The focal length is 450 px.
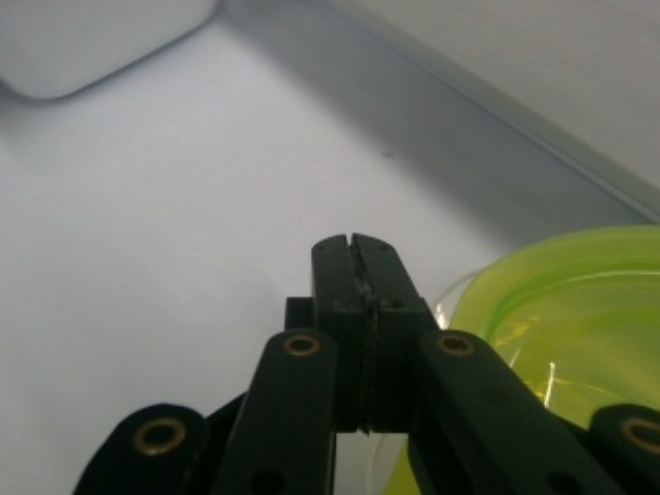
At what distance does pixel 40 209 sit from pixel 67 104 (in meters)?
0.060

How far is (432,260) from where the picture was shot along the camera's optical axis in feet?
0.535

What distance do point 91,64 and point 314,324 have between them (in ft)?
0.636

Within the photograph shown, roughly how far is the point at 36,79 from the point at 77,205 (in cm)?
6.5

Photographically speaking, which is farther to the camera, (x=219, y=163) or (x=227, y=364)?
(x=219, y=163)

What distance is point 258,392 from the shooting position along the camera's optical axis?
6.1 centimetres

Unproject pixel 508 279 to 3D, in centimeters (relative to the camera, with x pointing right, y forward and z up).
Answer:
(5.2, 13.3, -0.9)

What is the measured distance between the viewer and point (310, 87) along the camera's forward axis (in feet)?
0.669

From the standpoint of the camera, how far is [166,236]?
0.581 ft

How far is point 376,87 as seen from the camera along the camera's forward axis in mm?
200

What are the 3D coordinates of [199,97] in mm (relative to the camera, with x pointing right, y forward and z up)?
(-62, 208, 70)

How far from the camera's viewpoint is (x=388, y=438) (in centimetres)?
12.2

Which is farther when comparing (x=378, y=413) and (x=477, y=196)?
(x=477, y=196)

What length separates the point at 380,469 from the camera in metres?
0.117

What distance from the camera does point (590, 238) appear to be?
0.132 m

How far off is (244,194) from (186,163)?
3.2 cm

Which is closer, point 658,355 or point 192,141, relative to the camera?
point 658,355

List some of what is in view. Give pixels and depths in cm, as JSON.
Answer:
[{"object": "yellow-green lid", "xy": [628, 331], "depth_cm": 12.7}]
